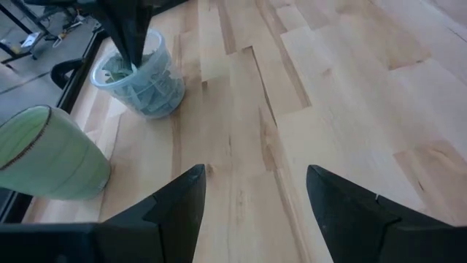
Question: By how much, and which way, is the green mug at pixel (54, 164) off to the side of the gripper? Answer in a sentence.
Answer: Compared with the fingertips, the green mug at pixel (54, 164) sits off to the side by 19.2cm left.

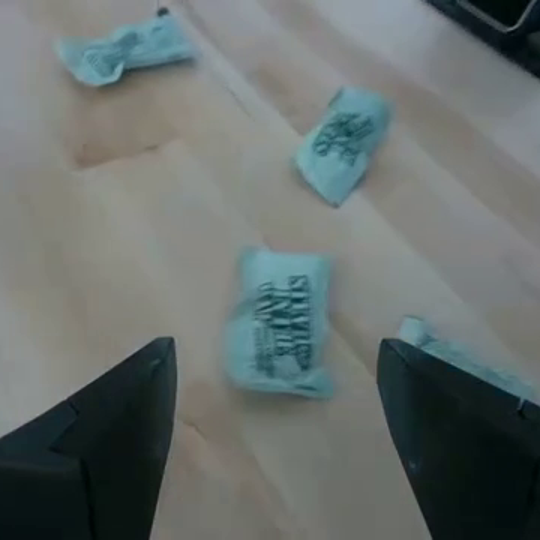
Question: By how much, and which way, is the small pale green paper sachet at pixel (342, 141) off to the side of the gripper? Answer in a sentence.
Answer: Compared with the fingertips, the small pale green paper sachet at pixel (342, 141) sits off to the side by 3.2cm right.

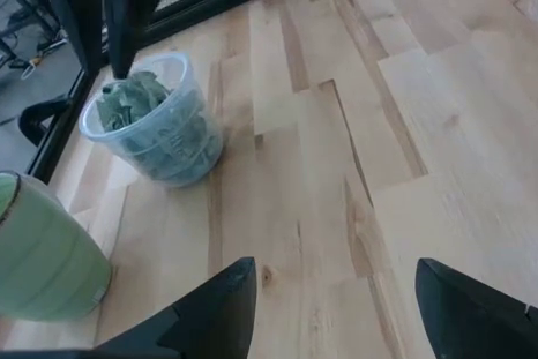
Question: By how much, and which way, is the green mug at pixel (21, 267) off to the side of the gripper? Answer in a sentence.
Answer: Compared with the fingertips, the green mug at pixel (21, 267) sits off to the side by 19.0cm left.

